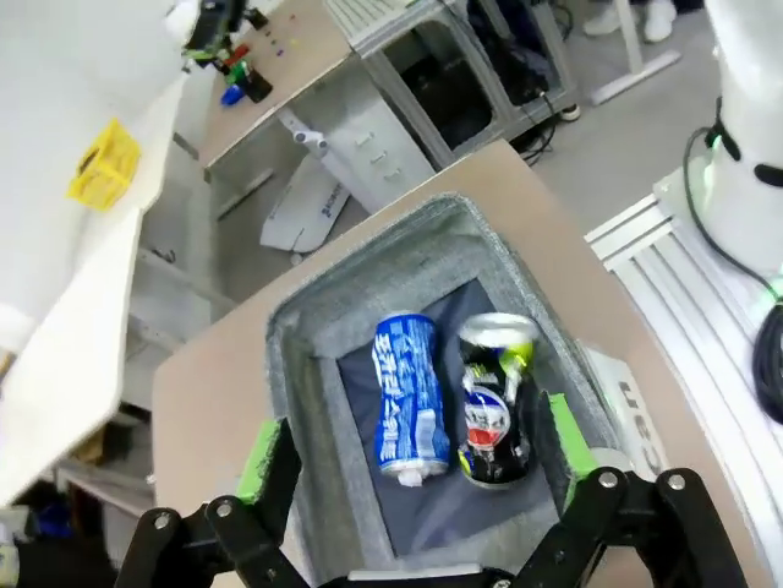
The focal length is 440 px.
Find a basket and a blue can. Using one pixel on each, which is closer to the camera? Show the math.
Basket: at (107, 165), depth: about 127.4 cm
Blue can: at (411, 440), depth: about 31.6 cm
Depths: 31.6 < 127.4
Closer: blue can
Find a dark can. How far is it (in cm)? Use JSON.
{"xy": [496, 339], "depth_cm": 28.7}
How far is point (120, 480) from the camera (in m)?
1.48
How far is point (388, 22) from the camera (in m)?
1.17
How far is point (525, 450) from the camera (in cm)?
28.9
